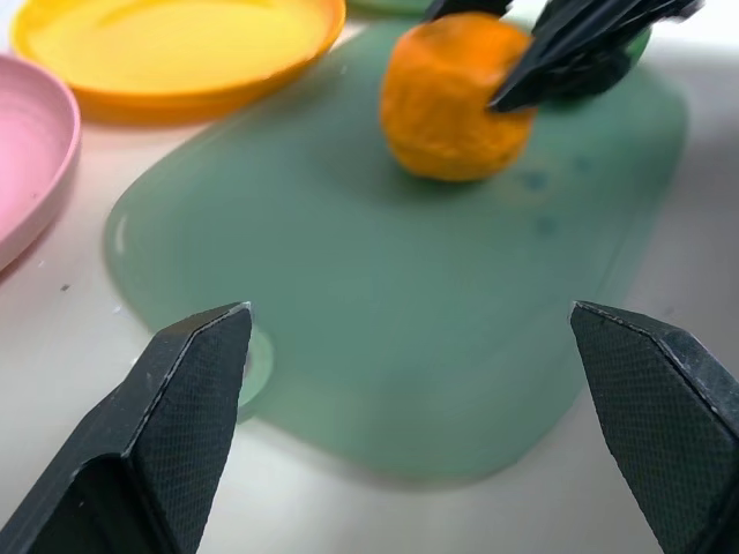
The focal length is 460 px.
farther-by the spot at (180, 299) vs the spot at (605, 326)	88 mm
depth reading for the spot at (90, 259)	188 mm
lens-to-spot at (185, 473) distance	67 mm
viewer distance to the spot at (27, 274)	183 mm
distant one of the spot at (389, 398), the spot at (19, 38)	the spot at (19, 38)
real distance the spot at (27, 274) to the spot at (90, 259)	25 mm
